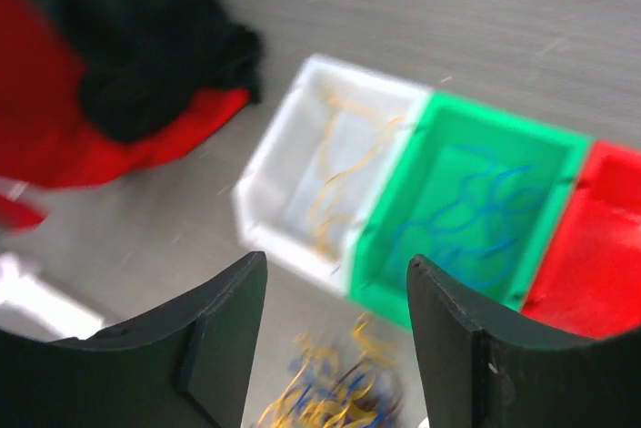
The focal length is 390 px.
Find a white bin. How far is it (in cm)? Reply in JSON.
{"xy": [313, 181], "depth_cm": 41.0}
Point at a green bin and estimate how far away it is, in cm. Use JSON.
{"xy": [470, 205], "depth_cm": 35.9}
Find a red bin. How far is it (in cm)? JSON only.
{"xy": [636, 268], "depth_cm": 30.9}
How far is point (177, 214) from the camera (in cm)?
45.0
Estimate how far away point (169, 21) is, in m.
0.40
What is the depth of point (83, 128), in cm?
45.7
